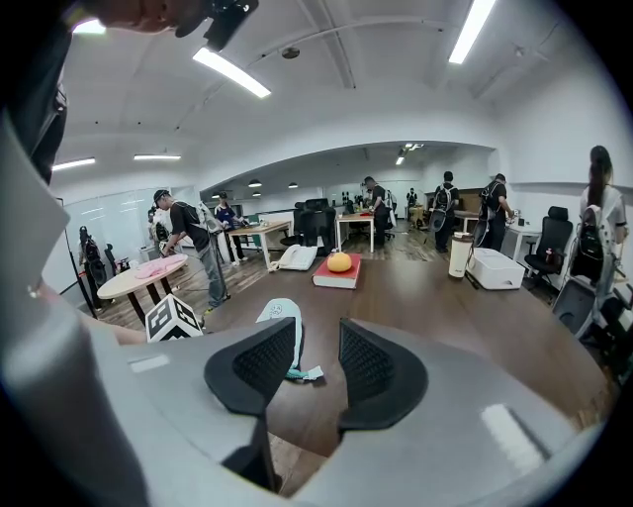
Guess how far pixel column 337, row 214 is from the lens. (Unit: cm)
329.1 centimeters
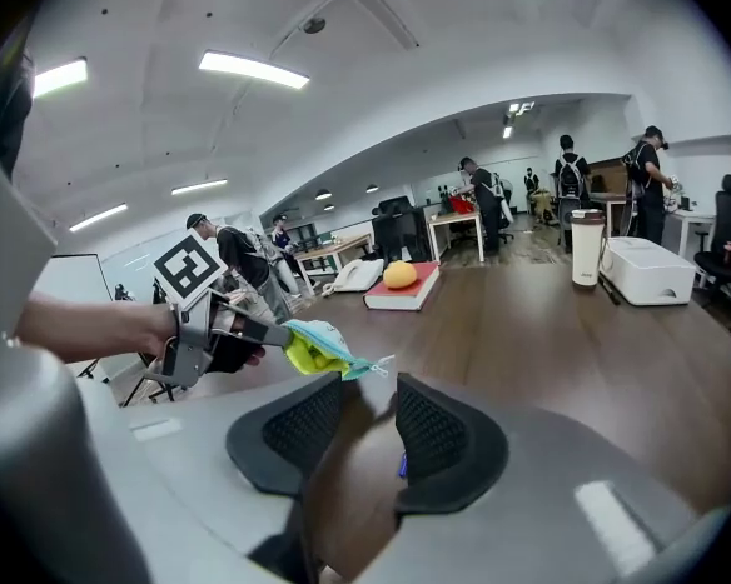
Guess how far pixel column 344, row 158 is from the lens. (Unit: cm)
288.1 centimeters
